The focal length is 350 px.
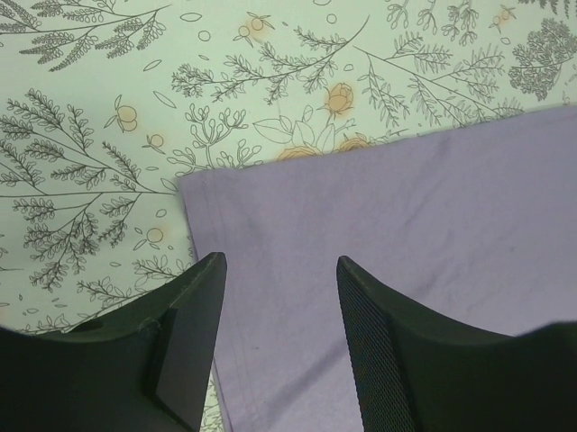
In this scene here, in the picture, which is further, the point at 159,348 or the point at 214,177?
the point at 214,177

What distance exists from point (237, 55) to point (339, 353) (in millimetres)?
218

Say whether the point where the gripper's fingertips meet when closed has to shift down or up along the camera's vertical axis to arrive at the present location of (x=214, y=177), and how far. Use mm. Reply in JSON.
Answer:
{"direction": "up", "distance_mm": 43}

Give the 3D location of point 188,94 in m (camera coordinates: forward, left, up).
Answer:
(0.198, 0.052, 0.070)

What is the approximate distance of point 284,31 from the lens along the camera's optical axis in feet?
0.680

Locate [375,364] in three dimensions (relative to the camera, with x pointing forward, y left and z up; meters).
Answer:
(0.087, -0.023, -0.036)

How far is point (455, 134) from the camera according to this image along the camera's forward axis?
261 millimetres

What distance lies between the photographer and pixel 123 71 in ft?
0.608

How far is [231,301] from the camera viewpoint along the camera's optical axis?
0.758 feet

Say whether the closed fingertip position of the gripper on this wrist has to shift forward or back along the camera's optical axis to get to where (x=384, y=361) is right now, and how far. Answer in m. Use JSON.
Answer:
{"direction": "back", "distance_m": 0.070}

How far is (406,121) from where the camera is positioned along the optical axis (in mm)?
246

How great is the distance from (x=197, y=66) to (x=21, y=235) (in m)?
0.132

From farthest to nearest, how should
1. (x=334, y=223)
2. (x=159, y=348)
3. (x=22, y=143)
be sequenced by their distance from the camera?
(x=334, y=223) → (x=22, y=143) → (x=159, y=348)

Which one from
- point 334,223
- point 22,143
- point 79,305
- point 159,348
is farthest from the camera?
point 334,223

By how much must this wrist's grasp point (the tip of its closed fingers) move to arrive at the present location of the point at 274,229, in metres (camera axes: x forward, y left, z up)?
(0.081, 0.003, 0.012)

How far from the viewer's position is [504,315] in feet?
1.046

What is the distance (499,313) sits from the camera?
0.315 meters

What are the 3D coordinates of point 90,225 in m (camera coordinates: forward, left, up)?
(0.195, 0.106, -0.003)

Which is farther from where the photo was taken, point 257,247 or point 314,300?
point 314,300

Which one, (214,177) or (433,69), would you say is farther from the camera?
(433,69)

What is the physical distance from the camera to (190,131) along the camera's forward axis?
7.95 inches

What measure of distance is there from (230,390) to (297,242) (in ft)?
0.370

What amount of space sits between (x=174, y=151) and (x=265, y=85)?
0.067m

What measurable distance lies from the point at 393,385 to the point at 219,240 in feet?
0.529

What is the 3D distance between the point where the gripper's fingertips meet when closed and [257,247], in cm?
8.1

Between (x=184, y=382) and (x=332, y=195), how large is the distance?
16.8cm

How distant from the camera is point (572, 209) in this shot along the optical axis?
31.9cm
